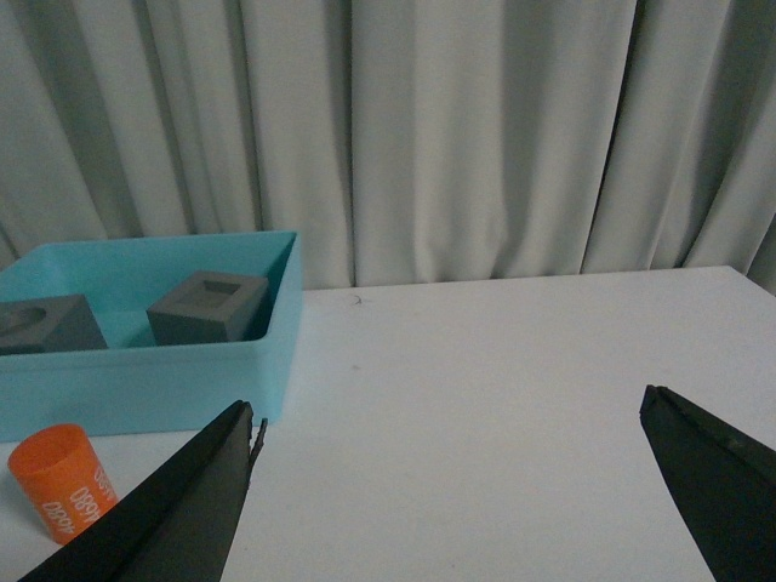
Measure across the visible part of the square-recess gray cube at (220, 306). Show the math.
Real size ≈ 11.6 cm
Opposite edges: (147, 310), (264, 304)
Apparent size = √((264 - 147)² + (310 - 304)²) = 117 px
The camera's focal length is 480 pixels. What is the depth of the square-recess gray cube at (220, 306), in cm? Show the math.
Depth = focal length × real size / apparent size = 480 × 11.6 / 117 = 47.6 cm
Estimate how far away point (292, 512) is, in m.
0.39
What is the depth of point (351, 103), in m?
0.55
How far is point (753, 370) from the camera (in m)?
0.52
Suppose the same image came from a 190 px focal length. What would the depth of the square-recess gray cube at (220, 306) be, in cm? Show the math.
Depth = focal length × real size / apparent size = 190 × 11.6 / 117 = 18.8 cm
